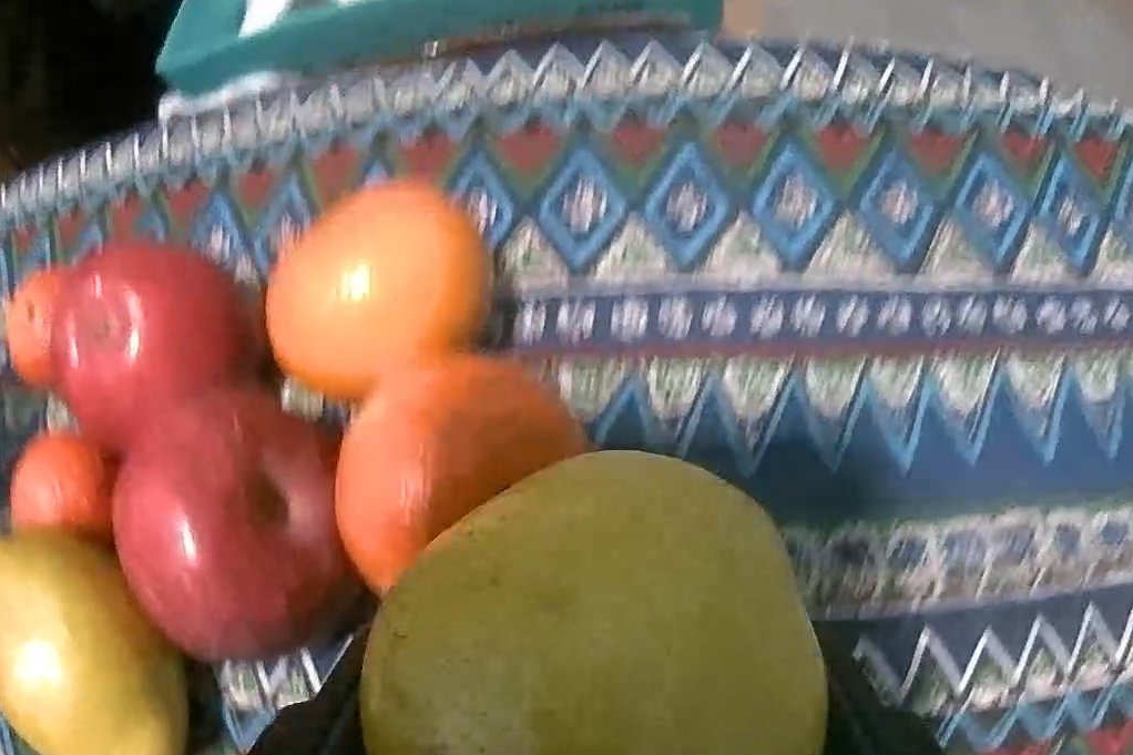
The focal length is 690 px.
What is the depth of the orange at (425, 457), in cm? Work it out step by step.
Actual size ≈ 5.5 cm
Edges: (337, 519), (536, 380)
Size in pixels = √((536 − 337)² + (519 − 380)²) = 243 px
Depth = focal length × actual size ÷ size in pixels = 690 × 5.5 ÷ 243 = 15.6 cm
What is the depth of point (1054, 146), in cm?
19.4
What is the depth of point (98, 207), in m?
0.228
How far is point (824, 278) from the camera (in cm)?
20.5
